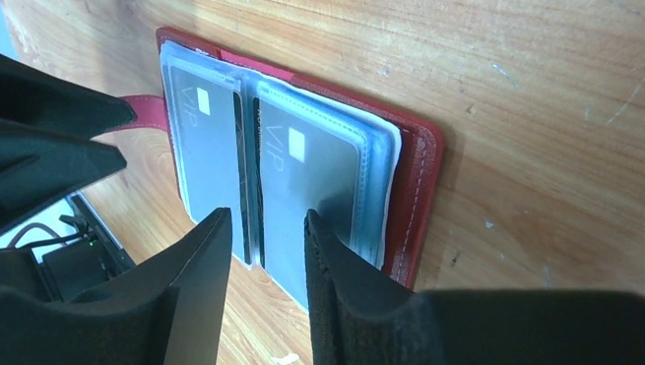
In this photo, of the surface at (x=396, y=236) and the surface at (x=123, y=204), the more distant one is the surface at (x=123, y=204).
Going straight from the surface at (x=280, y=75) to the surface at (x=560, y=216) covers 96 mm.
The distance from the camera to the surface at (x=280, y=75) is 150 mm.
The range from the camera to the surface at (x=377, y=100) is 126 mm.
